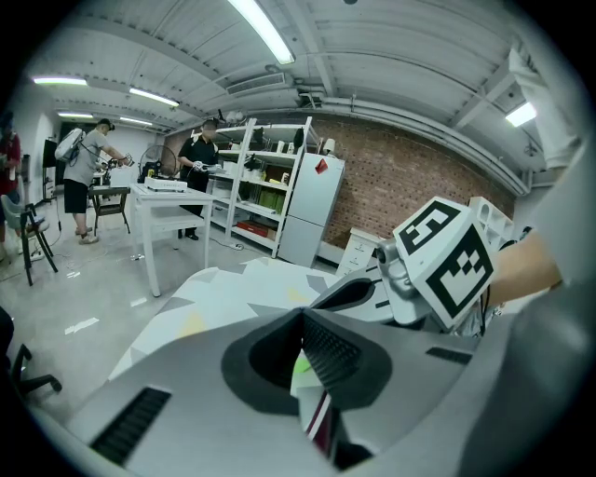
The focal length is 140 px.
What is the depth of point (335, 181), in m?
1.576
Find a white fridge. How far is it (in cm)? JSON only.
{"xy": [318, 184], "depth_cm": 165.5}
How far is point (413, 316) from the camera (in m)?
0.080
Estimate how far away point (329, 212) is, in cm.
174.4
